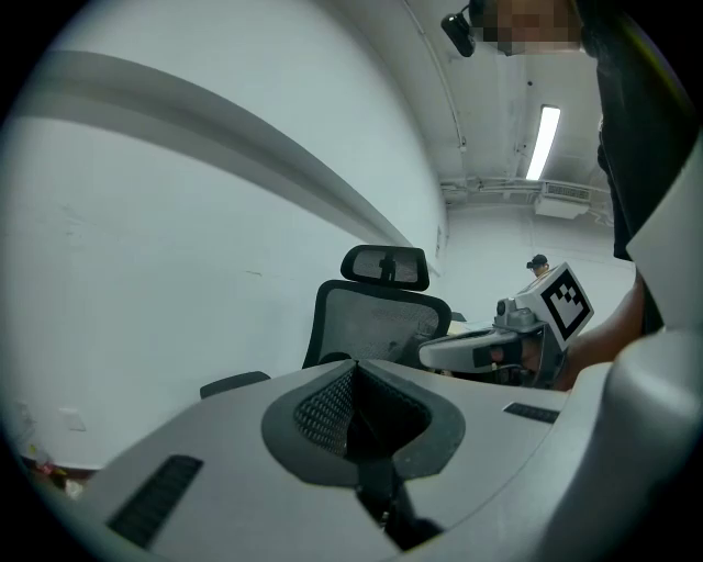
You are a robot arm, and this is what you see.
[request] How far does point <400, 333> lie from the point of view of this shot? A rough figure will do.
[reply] About 21 in.
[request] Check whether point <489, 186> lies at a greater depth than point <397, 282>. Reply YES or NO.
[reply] YES.
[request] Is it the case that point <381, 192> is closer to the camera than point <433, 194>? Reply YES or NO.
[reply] YES.
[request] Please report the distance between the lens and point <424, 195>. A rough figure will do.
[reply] About 66 in.
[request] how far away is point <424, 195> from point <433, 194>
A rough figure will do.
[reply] About 20 in.
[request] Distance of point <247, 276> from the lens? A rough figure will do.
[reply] About 21 in.
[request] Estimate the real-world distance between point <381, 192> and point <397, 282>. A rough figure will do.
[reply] About 26 in.
